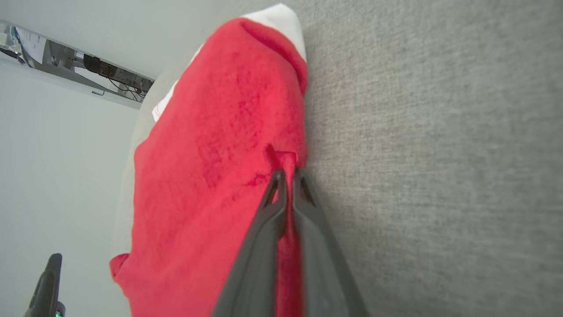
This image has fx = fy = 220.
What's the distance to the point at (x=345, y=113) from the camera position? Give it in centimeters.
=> 10.1
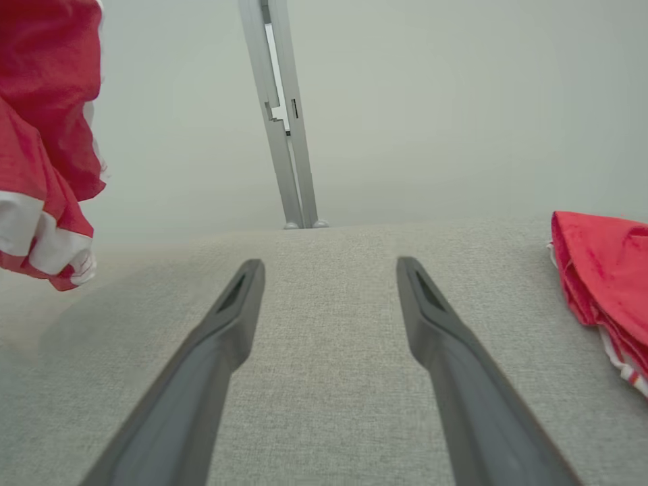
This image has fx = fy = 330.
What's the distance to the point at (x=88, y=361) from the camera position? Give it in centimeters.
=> 27.1
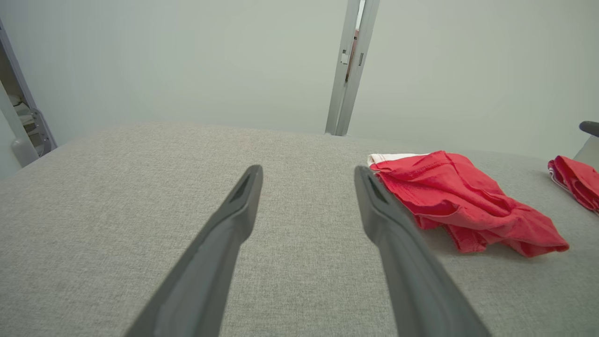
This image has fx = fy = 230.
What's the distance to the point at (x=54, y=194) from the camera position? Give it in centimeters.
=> 25.4
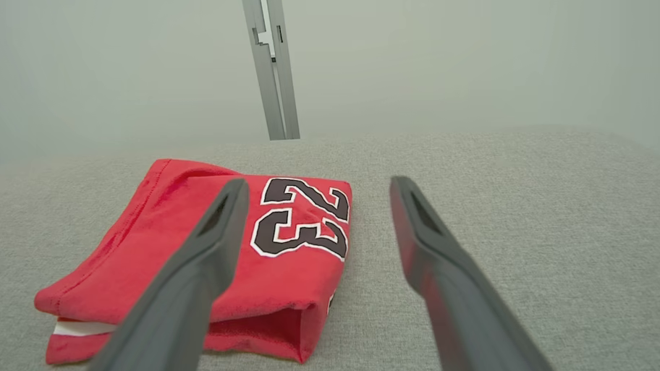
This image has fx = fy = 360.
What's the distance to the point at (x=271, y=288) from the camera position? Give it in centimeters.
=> 22.3
